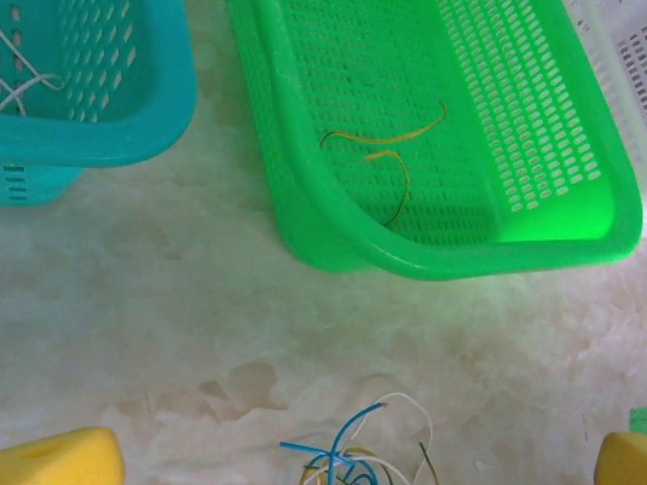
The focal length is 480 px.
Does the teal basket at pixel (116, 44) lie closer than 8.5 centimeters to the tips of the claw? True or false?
false
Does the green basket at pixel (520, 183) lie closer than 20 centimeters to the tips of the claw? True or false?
false
